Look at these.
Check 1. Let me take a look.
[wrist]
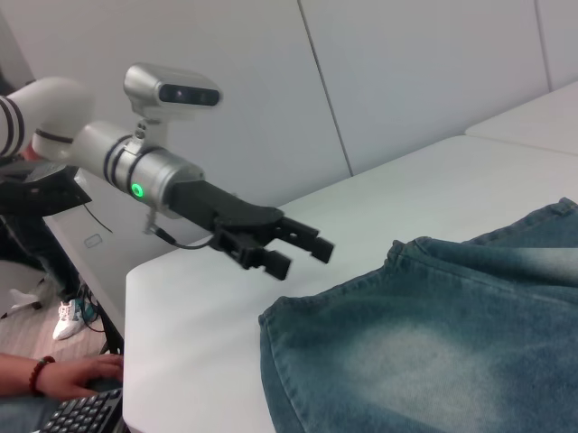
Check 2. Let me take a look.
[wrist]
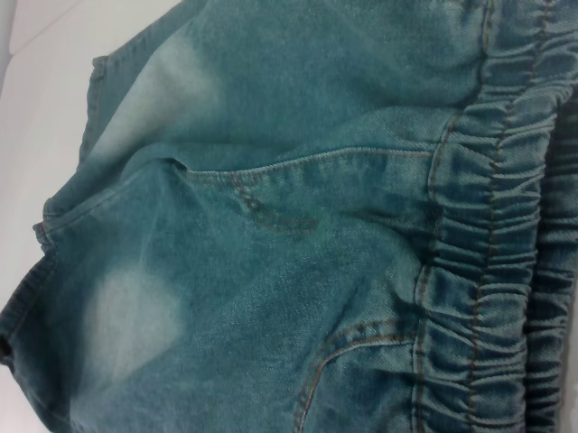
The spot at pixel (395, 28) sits 0.26 metres from the camera.
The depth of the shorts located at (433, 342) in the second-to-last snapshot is 0.43 metres.
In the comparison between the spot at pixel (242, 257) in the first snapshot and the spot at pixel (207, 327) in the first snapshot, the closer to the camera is the spot at pixel (242, 257) in the first snapshot.
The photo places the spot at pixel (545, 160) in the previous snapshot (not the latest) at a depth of 0.70 metres.
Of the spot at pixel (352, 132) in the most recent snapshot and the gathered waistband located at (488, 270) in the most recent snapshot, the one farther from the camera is the spot at pixel (352, 132) in the most recent snapshot.
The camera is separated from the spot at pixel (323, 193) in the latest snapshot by 0.29 metres.
